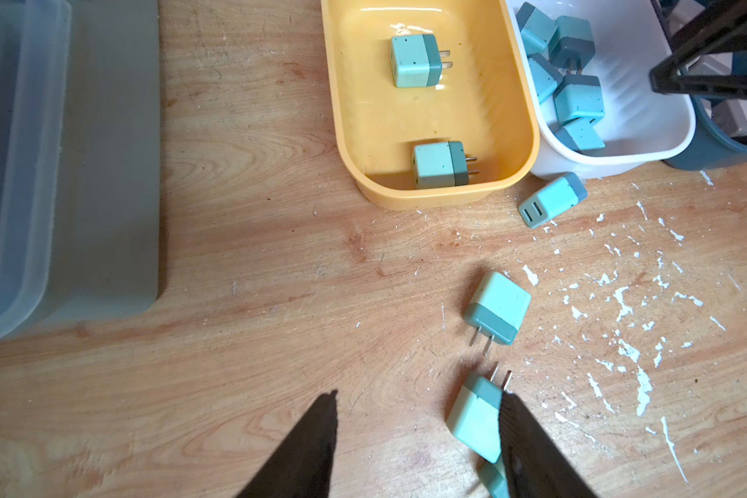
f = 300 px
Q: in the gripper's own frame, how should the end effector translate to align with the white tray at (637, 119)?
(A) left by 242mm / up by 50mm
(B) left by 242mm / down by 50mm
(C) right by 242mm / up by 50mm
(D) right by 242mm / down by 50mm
C

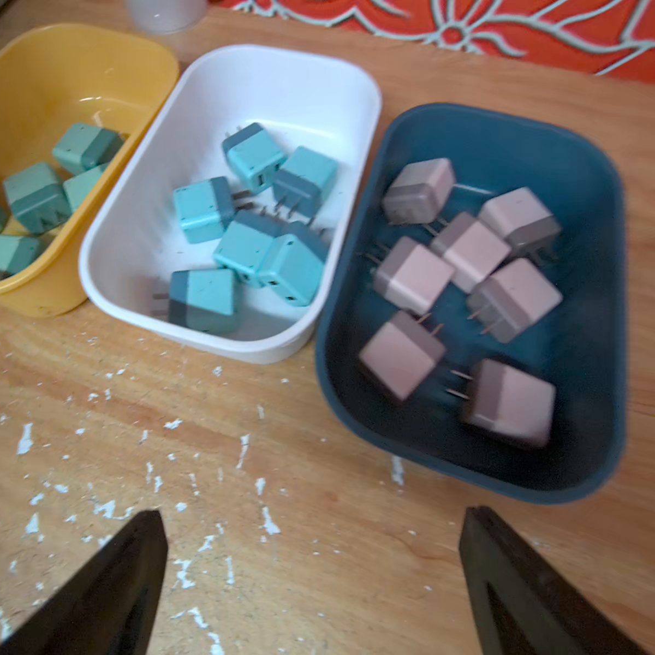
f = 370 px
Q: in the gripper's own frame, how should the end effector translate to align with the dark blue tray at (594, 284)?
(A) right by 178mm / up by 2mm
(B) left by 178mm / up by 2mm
A

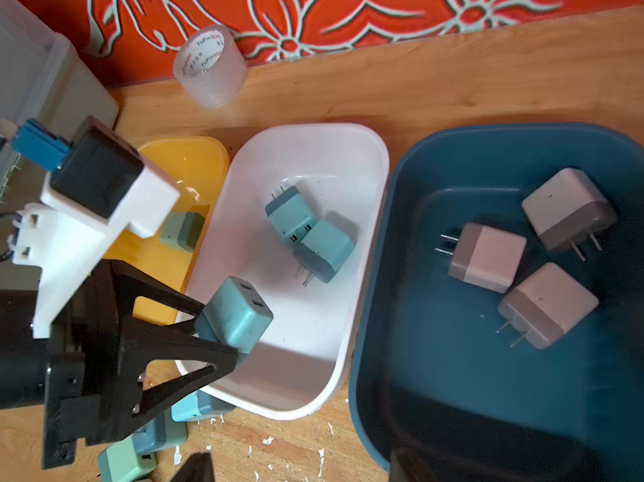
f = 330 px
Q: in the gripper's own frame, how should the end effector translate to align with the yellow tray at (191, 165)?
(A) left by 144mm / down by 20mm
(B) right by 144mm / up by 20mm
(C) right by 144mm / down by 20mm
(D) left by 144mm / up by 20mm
D

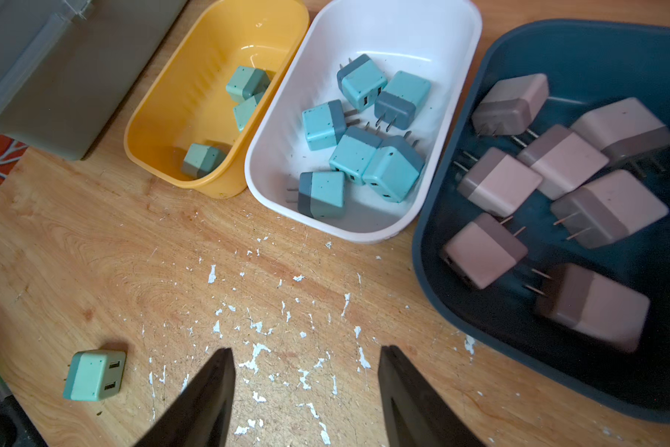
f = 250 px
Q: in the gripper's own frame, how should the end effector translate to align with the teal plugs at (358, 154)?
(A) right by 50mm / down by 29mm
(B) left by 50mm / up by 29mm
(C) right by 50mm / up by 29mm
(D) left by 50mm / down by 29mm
C

